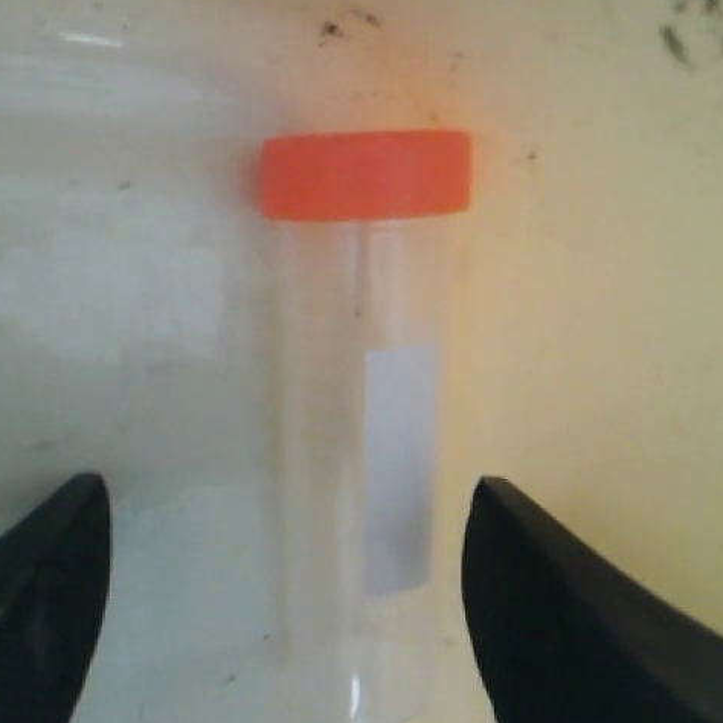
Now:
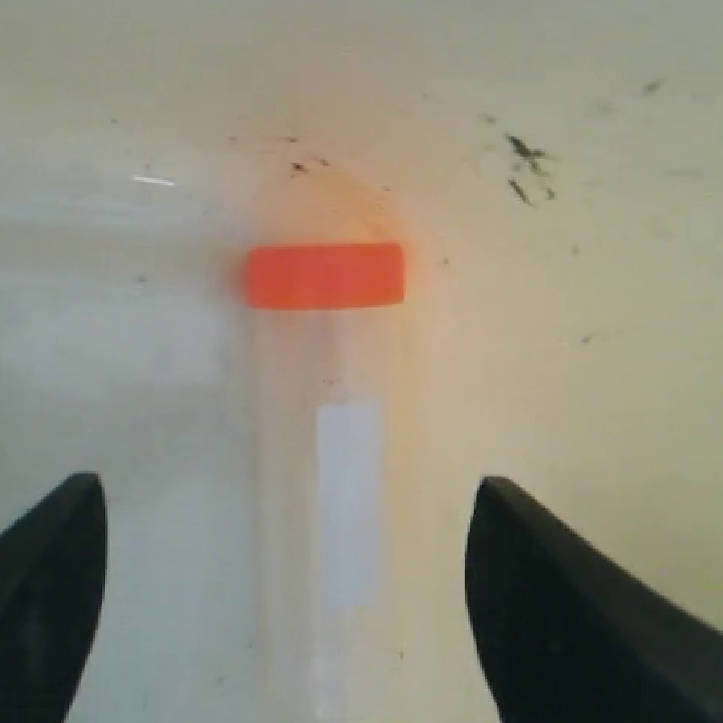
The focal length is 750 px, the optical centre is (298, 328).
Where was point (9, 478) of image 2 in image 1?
[91, 424]
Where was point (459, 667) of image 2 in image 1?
hidden
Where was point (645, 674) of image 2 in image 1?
on the gripper
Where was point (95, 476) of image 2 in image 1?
on the gripper
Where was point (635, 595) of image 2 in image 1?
on the gripper
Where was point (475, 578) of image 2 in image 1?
on the gripper
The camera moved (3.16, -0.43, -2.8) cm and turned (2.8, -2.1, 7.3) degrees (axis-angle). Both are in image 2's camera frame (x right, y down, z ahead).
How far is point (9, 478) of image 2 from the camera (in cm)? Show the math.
In image 1: (91, 424)
Lens distortion: small
Corrected for the turn = (91, 424) rotated by (-2.8, 2.1, -7.3) degrees = (135, 484)
Shift in x = 135 − 9 = 126 px
Pixels from centre = 135 − 298 = -163 px
Depth = (focal length × move right − pixels from centre × move ahead) / shift = (750 × 3.16 − (-163) × (-2.8)) / 126 = (2370 − 456.4) / 126 = 1913.6 / 126 = 15.2 cm
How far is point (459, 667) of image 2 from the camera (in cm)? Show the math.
In image 1: hidden, so can't triangulate
Estimated depth ≈ 20.3 cm
